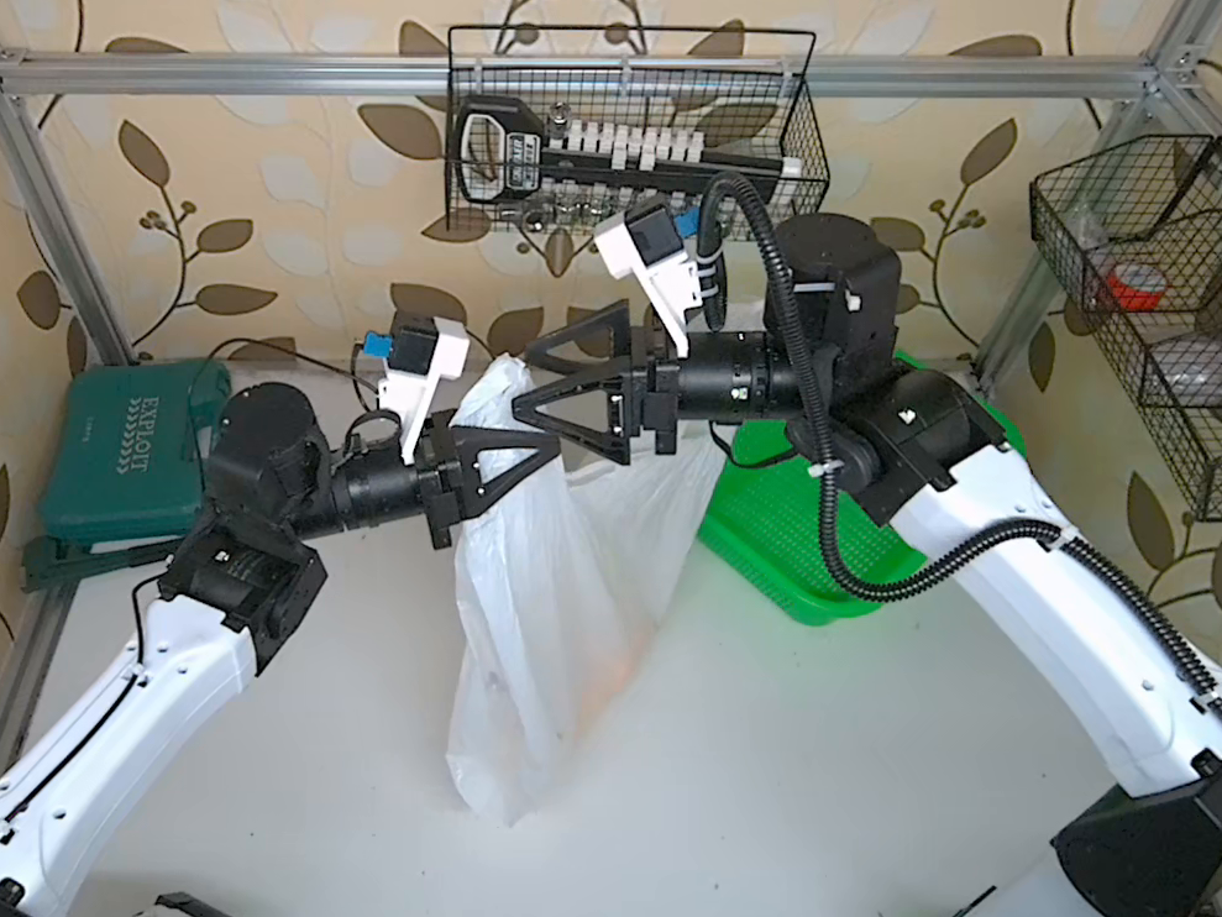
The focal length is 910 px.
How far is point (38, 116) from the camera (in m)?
1.006
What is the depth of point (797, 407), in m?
0.561
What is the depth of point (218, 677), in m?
0.523
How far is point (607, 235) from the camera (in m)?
0.538
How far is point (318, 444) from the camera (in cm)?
55.5
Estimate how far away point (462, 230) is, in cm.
113.4
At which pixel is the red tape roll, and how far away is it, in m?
(1139, 287), 0.828 m
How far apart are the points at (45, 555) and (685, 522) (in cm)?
71.6
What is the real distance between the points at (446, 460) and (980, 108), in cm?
77.5
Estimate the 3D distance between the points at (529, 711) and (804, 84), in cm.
67.6
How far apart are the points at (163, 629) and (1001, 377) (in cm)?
116.4
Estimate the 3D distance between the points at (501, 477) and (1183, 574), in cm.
76.6
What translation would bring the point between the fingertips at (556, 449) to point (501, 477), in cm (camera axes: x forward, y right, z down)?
0.2, -3.9, 2.0
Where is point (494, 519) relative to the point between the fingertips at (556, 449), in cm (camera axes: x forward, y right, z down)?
1.3, -4.3, 5.0
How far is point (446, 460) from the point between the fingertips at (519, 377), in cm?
7.8
